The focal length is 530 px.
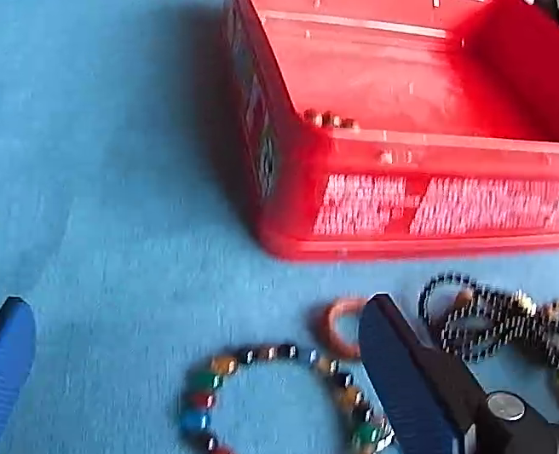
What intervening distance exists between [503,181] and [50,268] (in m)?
0.19

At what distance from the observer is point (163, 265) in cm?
20.9

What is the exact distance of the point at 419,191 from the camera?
20.5 centimetres

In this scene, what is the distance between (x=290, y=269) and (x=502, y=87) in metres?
0.28

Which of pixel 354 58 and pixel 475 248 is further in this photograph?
pixel 354 58

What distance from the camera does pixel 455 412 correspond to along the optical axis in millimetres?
77

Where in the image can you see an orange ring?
(333, 316)

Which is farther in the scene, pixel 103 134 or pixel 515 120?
pixel 515 120

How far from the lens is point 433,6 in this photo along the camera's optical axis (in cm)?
38.6

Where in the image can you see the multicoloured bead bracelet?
[282, 421]

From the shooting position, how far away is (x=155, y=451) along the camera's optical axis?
155 mm

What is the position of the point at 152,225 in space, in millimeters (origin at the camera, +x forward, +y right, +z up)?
(223, -55, 0)

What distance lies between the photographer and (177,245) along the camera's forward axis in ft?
0.71

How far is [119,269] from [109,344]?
0.04 m

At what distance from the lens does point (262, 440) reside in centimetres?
16.6

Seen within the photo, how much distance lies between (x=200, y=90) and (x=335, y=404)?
7.95 inches

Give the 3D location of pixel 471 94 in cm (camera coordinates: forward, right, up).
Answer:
(37.1, 14.9, 9.5)

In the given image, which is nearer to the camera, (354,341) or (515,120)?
(354,341)

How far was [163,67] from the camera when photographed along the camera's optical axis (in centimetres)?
31.6
